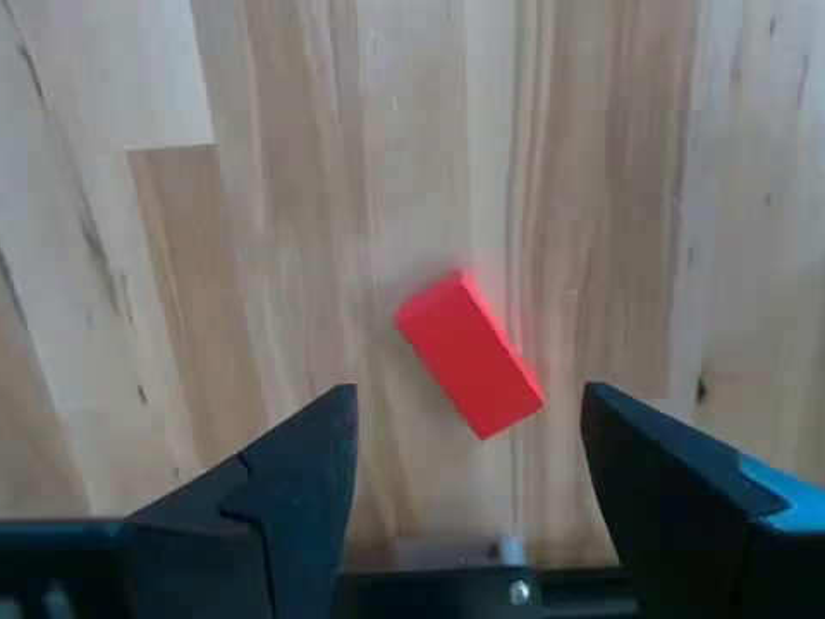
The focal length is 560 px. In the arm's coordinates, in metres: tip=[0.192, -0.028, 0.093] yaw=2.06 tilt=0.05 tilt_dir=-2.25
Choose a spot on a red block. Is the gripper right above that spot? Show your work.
Red block: at (449, 327)
Where the gripper would land: (457, 272)
Gap right in the image ≈ -0.004 m
Gap up in the image ≈ -0.020 m
Image right, in the arm's axes = (cos(yaw), sin(yaw)) = (cos(2.06), sin(2.06)) = (-0.470, 0.883)
Image up, in the arm's axes = (-sin(yaw), cos(yaw)) = (-0.883, -0.470)
Move = gap right × image right + gap up × image up = -0.004 × (-0.470, 0.883) + (-0.020) × (-0.883, -0.470) = (0.020, 0.006) m
Target = tip + move = (0.192, -0.028) + (0.020, 0.006) = (0.212, -0.022) m
Length of the move = √(0.020² + 0.006²) = 0.021 m
Lined up (within 0.02 m)? 0.021 ≥ 0.02, so no
